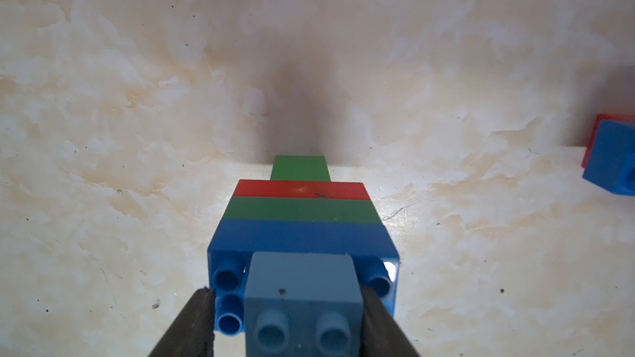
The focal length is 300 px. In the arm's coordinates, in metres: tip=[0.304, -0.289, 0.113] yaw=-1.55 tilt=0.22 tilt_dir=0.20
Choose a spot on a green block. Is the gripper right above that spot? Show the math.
Green block: at (264, 209)
Going straight down, the gripper lands at: (277, 310)
Offset right in the picture ~ -0.007 m
Offset up in the picture ~ 0.015 m
Picture right, in the arm's axes = (cos(yaw), sin(yaw)) = (cos(-1.55), sin(-1.55)) = (0.021, -1.000)
Picture up, in the arm's axes = (-sin(yaw), cos(yaw)) = (1.000, 0.021)
Move = offset right * picture right + offset up * picture up = -0.007 * (0.021, -1.000) + 0.015 * (1.000, 0.021) = (0.015, 0.007) m
New position = tip + move = (0.304, -0.289) + (0.015, 0.007) = (0.319, -0.282) m
Length of the move = sqrt(0.015**2 + 0.007**2) = 0.017 m
Lined up (within 0.02 m)? 0.017 < 0.02, so yes
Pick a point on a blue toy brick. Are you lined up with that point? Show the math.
Blue toy brick: at (303, 294)
Going straight down, the gripper lands at: (277, 310)
Offset right in the picture ~ 0.007 m
Offset up in the picture ~ 0.014 m
Picture right, in the arm's axes = (cos(yaw), sin(yaw)) = (cos(-1.55), sin(-1.55)) = (0.021, -1.000)
Picture up, in the arm's axes = (-sin(yaw), cos(yaw)) = (1.000, 0.021)
Move = offset right * picture right + offset up * picture up = 0.007 * (0.021, -1.000) + 0.014 * (1.000, 0.021) = (0.014, -0.007) m
New position = tip + move = (0.304, -0.289) + (0.014, -0.007) = (0.318, -0.296) m
Length of the move = sqrt(0.014**2 + (-0.007)**2) = 0.016 m
Lined up (within 0.02 m)? 0.016 < 0.02, so yes
